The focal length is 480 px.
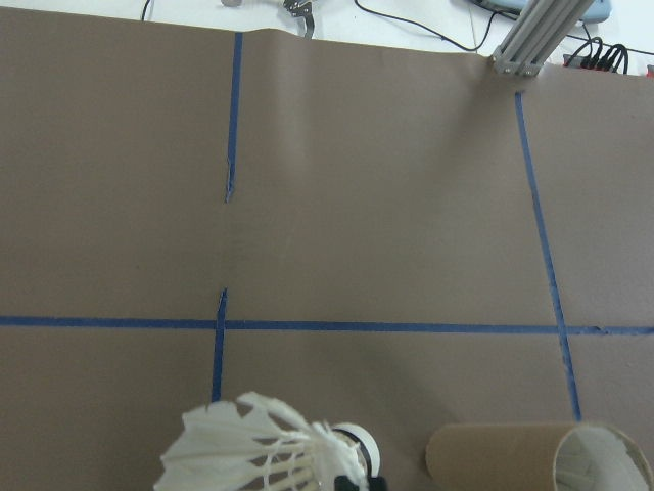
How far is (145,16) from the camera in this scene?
69.6cm

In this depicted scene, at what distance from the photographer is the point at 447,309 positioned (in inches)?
22.08

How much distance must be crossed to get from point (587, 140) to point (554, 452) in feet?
1.71

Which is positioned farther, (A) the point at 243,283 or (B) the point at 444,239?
(B) the point at 444,239

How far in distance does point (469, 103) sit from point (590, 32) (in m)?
0.37

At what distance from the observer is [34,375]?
0.48 m

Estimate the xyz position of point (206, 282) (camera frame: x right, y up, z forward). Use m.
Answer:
(-0.133, -0.032, 0.535)

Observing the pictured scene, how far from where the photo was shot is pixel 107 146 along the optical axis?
1.886 feet

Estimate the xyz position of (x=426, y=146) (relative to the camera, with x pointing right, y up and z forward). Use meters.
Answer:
(0.132, 0.141, 0.634)

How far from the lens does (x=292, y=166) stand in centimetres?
59.9

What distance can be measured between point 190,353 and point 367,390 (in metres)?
0.19

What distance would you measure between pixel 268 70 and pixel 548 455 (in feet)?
1.81

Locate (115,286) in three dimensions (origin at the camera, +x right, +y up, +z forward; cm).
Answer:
(-22.8, -3.6, 52.1)

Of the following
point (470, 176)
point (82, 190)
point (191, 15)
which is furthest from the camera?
point (191, 15)

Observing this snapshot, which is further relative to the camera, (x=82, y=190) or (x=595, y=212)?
(x=595, y=212)

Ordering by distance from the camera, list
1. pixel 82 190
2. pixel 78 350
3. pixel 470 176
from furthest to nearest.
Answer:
pixel 470 176, pixel 82 190, pixel 78 350

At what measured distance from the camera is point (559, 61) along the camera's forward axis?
77.6 cm

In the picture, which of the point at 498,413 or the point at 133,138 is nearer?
the point at 498,413

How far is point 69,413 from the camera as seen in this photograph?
1.559 feet

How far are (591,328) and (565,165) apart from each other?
224 millimetres

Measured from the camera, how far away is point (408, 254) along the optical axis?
578 mm

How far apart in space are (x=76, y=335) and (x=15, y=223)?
0.15 metres

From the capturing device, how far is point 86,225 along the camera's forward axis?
1.771ft
